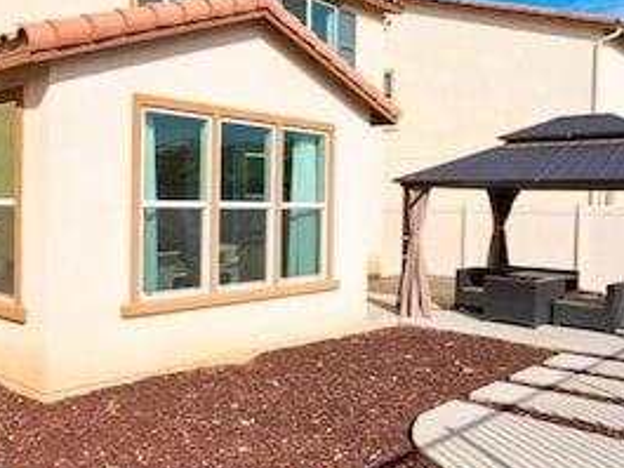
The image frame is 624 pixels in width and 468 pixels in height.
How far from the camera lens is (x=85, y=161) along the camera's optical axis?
5921 mm

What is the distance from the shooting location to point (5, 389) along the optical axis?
6.10 meters

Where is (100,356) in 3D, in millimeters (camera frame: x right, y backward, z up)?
(-1998, -6200, -1146)

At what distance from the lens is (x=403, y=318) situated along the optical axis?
1098 centimetres

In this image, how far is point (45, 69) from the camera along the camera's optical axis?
562cm

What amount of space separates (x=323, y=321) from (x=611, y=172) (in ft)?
15.0

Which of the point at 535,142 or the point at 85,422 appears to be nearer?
the point at 85,422

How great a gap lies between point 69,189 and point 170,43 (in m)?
1.87

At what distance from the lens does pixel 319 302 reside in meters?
8.96

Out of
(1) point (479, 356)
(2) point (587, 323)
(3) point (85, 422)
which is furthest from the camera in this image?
(2) point (587, 323)

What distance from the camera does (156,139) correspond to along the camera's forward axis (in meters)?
6.65

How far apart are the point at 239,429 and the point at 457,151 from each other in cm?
1457

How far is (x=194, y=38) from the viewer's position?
6.85 meters

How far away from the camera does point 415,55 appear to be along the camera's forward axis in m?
18.8

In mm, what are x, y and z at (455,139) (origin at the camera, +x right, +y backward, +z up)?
(3691, -18821, 2528)

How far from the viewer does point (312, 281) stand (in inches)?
345

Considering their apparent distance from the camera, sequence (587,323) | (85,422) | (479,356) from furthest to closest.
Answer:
(587,323) → (479,356) → (85,422)

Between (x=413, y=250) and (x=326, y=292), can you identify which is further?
(x=413, y=250)

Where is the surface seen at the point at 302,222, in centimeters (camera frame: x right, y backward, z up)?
(-16, -862, 15)

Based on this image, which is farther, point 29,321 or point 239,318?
point 239,318

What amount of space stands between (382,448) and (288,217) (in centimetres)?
367

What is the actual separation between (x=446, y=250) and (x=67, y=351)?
490 inches

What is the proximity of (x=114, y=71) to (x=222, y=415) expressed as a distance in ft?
10.6
